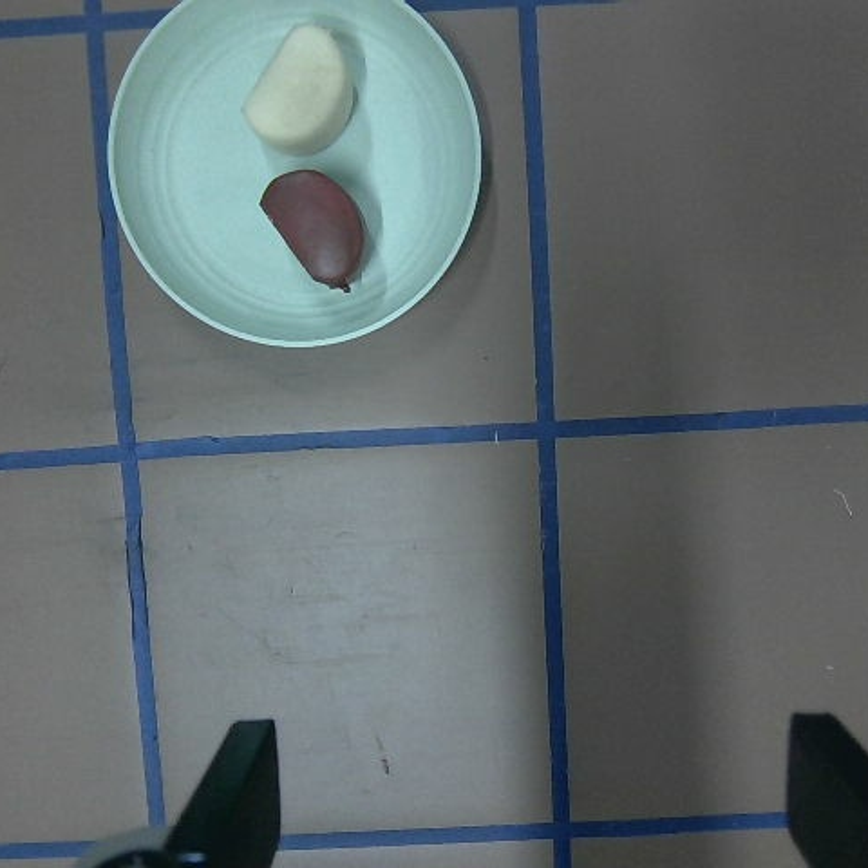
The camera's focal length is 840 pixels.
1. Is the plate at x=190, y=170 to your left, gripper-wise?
yes
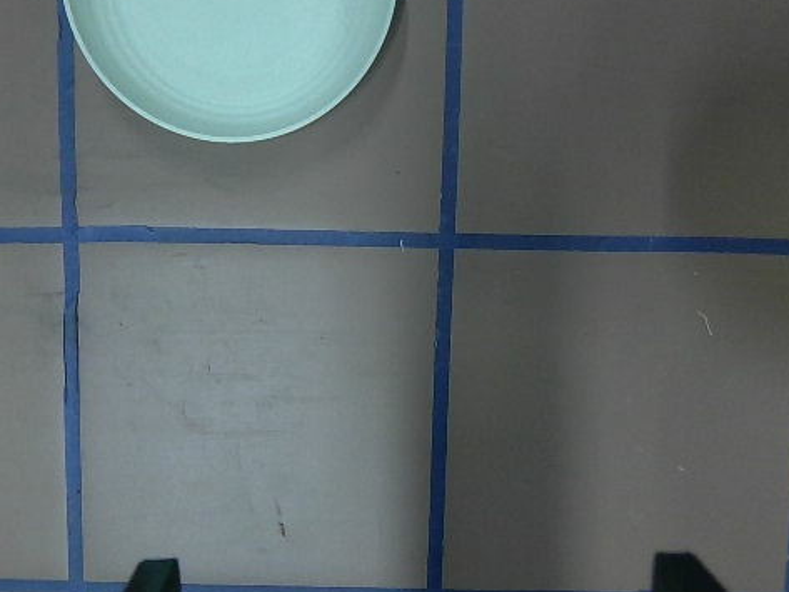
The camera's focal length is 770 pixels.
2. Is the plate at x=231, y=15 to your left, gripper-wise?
yes
